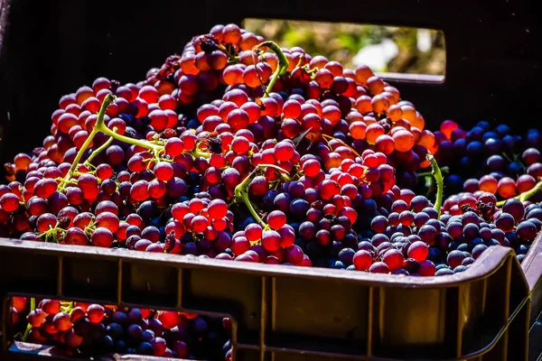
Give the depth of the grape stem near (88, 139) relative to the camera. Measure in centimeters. I'd estimate 65.4 centimeters.
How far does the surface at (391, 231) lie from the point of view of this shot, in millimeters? It's roughly 635 millimeters from the lens.
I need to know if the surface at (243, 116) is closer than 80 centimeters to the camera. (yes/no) yes
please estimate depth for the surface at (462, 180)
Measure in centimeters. The surface at (462, 180) sits about 79.4 centimeters away.
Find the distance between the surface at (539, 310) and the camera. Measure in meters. The camera is 0.616 meters from the surface at (539, 310).
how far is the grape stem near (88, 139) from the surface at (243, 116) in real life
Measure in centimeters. Approximately 9.0 centimeters.
